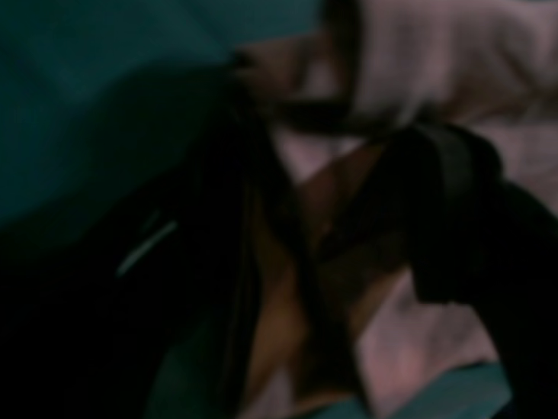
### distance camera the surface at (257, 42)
Approx. 10.8 centimetres

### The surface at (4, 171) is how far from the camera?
Approx. 10.6 centimetres

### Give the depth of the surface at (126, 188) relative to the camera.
Approx. 11.3 centimetres

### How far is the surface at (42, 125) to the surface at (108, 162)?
Approx. 1.6 centimetres

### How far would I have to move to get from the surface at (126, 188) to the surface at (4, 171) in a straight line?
Approx. 2.6 centimetres

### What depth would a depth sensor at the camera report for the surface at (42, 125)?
Approx. 10.5 centimetres

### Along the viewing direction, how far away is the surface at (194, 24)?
Approx. 10.7 centimetres

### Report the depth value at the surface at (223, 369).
Approx. 11.7 centimetres

